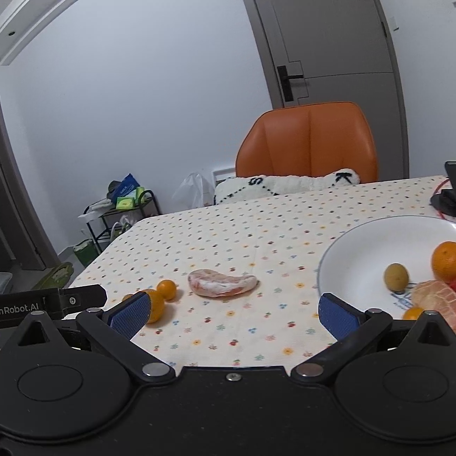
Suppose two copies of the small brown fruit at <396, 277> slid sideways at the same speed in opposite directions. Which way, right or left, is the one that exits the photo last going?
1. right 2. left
2
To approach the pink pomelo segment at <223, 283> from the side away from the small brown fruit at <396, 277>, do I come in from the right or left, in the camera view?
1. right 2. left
2
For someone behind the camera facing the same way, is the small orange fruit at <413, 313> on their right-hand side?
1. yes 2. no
1
